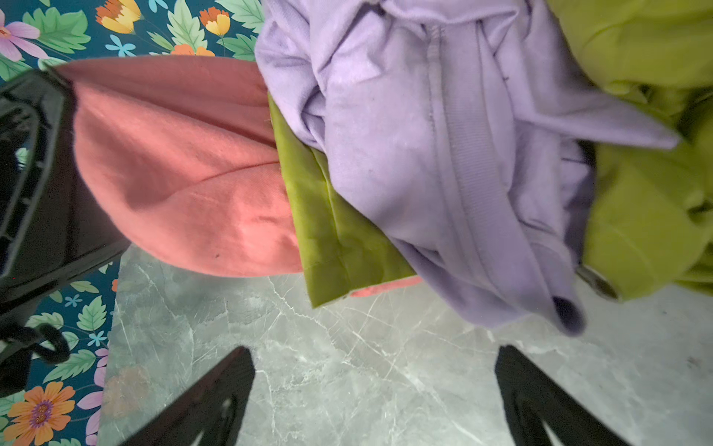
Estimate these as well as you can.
### how much do i slide the jaws over and up or down so they're lined up on the pink cloth near (185, 174)
Left 98 mm, up 46 mm

### How far forward, along the gripper's axis, is the pink cloth near (185, 174) from the tips of the jaws?
67 mm

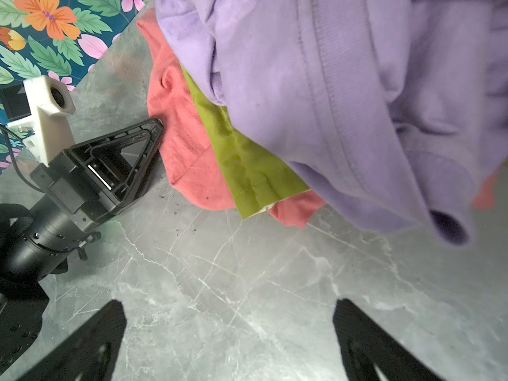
### how much do i slide the jaws over and up or down so they're lined up on the lilac cloth near (339, 100)
Right 46 mm, up 77 mm

### How far forward, along the gripper's axis, is the lilac cloth near (339, 100) from the tips of the jaws?
31 mm

